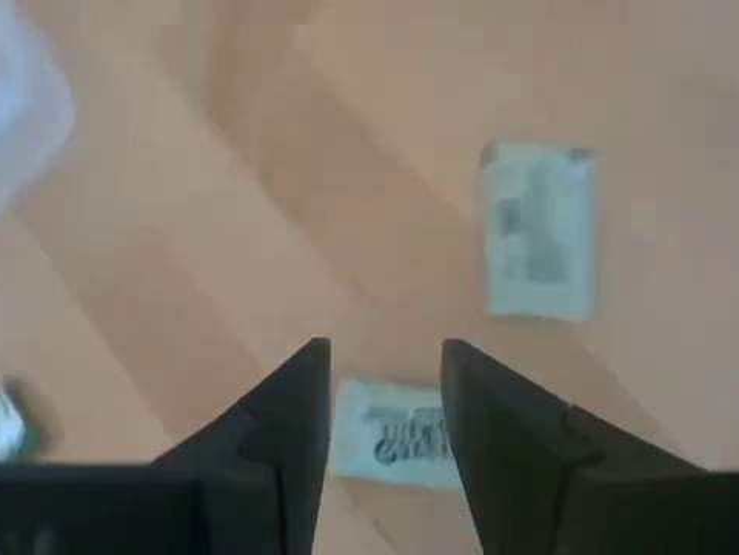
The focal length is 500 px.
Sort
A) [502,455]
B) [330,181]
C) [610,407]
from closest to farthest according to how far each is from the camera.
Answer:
1. [502,455]
2. [610,407]
3. [330,181]

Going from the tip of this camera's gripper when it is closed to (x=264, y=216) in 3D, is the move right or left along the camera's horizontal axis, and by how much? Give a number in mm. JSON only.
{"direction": "left", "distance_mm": 43}

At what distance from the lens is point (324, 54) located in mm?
188

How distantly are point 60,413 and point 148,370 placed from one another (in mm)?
45

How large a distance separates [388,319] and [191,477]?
0.144 meters

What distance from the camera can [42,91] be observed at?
0.662 feet

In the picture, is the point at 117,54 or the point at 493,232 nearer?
the point at 493,232

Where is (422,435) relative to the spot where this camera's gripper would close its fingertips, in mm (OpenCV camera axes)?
(15, 35, 61)

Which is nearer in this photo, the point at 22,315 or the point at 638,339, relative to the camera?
the point at 638,339

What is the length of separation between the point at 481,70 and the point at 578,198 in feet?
0.183

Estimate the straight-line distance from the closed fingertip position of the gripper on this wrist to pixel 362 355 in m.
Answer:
0.068

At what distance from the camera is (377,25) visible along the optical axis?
18.5cm

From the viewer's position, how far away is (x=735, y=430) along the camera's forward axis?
15.7 cm

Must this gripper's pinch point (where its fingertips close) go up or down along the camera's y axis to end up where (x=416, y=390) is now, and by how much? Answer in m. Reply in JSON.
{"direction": "down", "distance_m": 0.020}

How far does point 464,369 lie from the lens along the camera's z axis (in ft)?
0.278

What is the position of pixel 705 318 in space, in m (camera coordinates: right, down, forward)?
(0.104, 0.013, 0.161)

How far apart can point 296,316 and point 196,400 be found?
1.99 inches

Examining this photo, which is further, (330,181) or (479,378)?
(330,181)

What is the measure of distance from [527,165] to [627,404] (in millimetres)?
83

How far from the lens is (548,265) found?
170 mm

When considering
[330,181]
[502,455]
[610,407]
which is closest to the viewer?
[502,455]

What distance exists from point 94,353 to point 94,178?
0.239 feet

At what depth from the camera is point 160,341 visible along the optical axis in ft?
0.623

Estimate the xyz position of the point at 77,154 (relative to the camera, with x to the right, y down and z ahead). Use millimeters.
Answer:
(-124, -52, 203)

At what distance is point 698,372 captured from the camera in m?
0.160

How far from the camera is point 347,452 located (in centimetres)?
17.4

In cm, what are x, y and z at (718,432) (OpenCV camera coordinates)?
(10.5, 4.7, 15.8)
